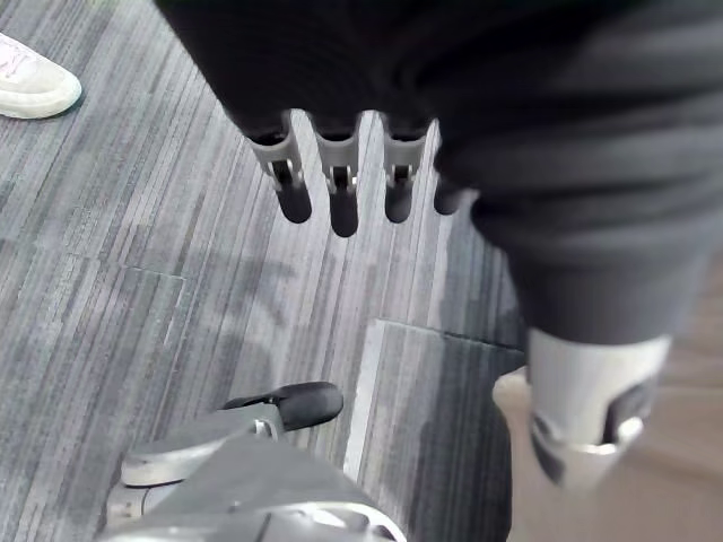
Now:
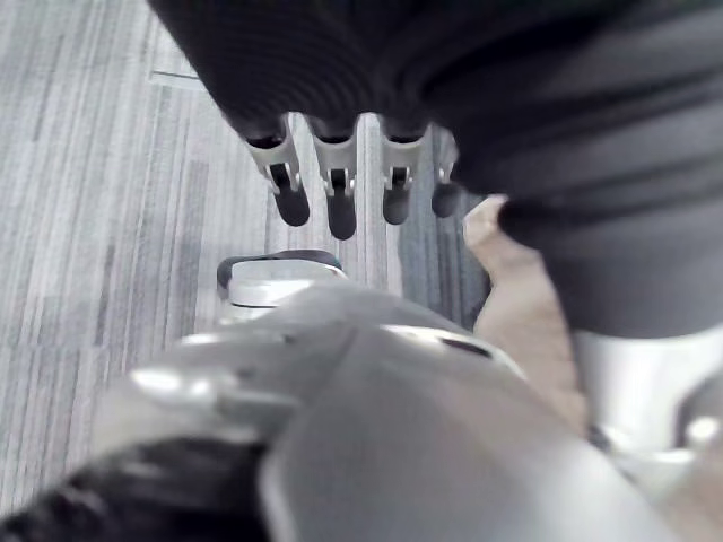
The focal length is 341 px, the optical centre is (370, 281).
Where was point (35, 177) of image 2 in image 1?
[184, 159]
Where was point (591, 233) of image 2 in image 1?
on the gripper
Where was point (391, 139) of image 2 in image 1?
on the gripper
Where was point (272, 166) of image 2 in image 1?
on the gripper
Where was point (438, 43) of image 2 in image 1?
on the gripper
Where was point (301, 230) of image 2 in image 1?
[377, 258]
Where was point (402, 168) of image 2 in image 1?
on the gripper
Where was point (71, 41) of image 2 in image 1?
hidden
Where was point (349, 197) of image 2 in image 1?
on the gripper
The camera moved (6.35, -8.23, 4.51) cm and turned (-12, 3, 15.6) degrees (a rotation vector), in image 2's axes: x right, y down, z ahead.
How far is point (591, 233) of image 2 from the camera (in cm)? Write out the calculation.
Match in image 1: it moves with the camera, so can't triangulate
Estimated depth ≈ 5.0 cm
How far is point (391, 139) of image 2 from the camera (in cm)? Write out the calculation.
Match in image 1: it moves with the camera, so can't triangulate
Estimated depth ≈ 13.4 cm
